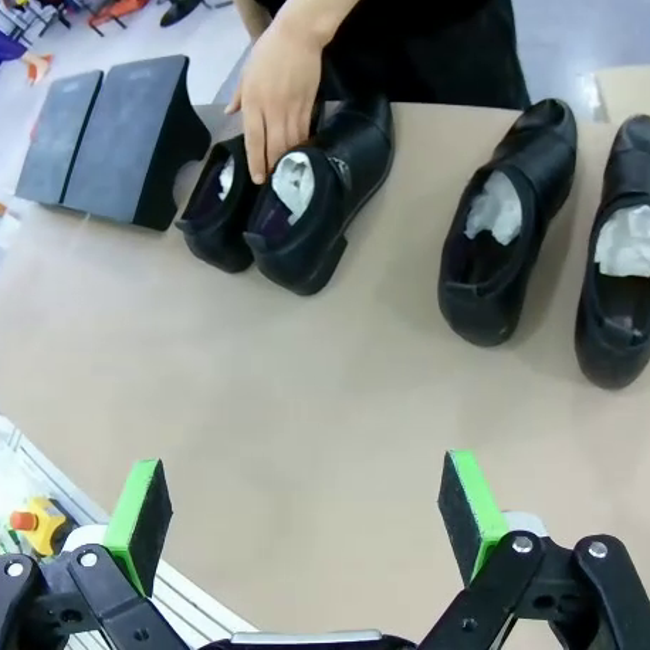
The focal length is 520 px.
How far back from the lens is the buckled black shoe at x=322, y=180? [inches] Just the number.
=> 19
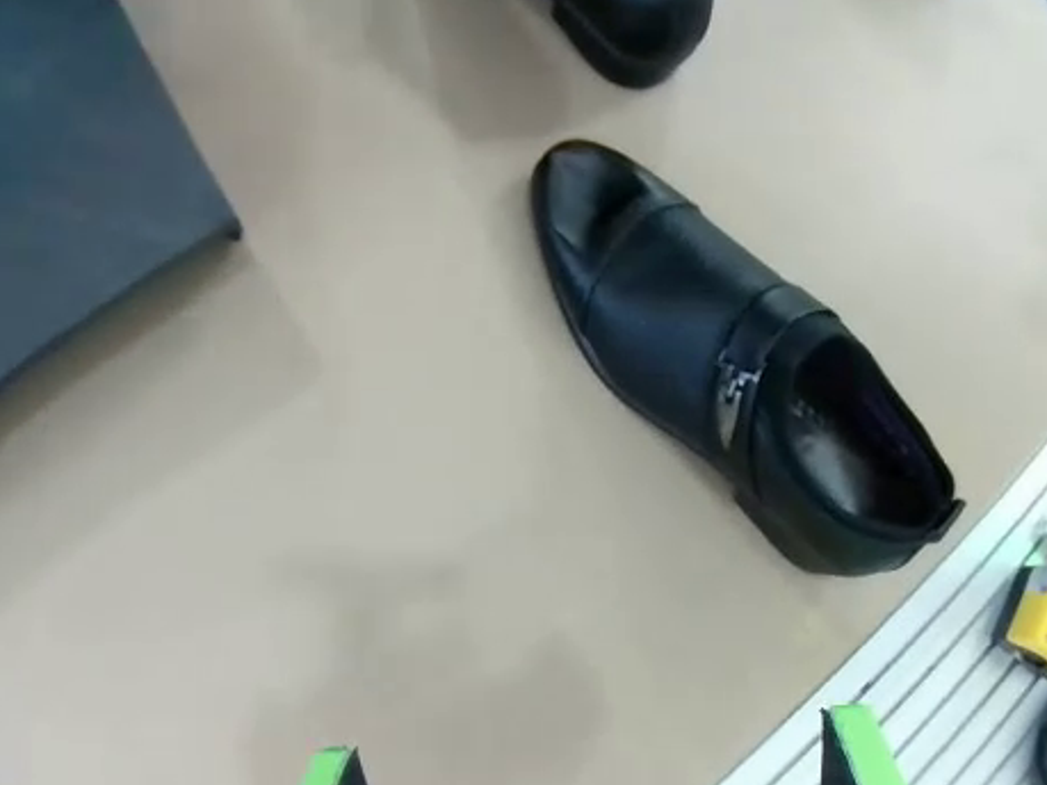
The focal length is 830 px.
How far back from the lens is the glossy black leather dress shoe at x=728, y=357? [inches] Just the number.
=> 14
